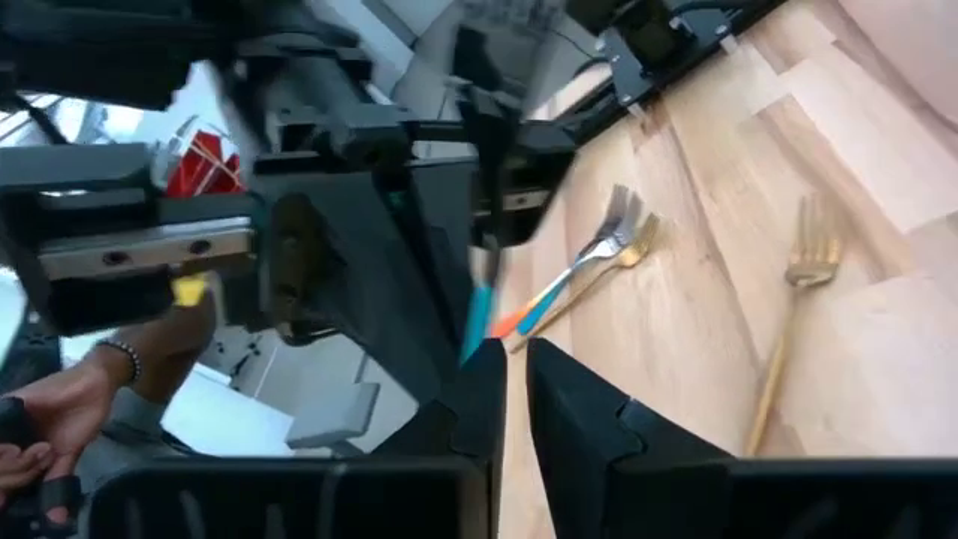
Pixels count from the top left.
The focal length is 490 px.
I need to line up with the gold fork at (x=816, y=247). How far sideways? A rough figure will do.
205 mm to the right.

Measured only along the gripper's pointing direction, how far away from the fingertips is the gold fork at (x=816, y=247)? A rough figure will do.
195 mm.

What's the remaining forward stroke to the blue handle at (x=481, y=304)? A rough figure will do.
28 mm.

I need to line up with the blue handle at (x=481, y=304). How far sideways? A rough figure will do.
9 mm to the left.

